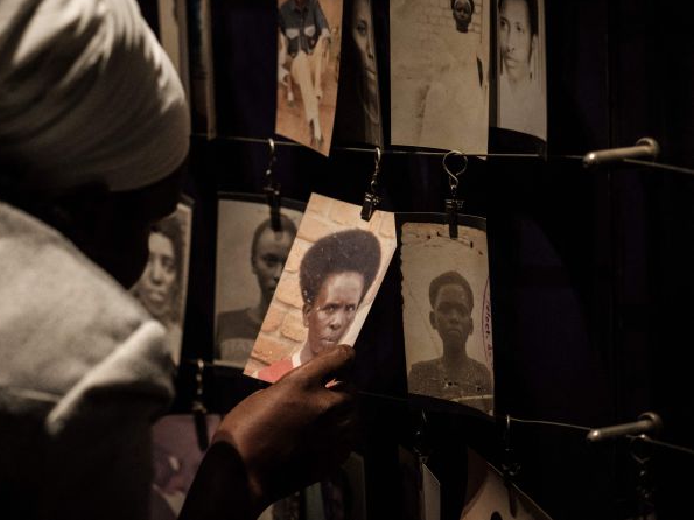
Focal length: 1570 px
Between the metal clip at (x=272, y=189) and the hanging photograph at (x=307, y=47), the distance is 12.4 cm.
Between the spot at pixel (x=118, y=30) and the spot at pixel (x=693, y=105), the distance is 35.7 cm.
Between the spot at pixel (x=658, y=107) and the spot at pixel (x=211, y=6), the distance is 38.3 cm.
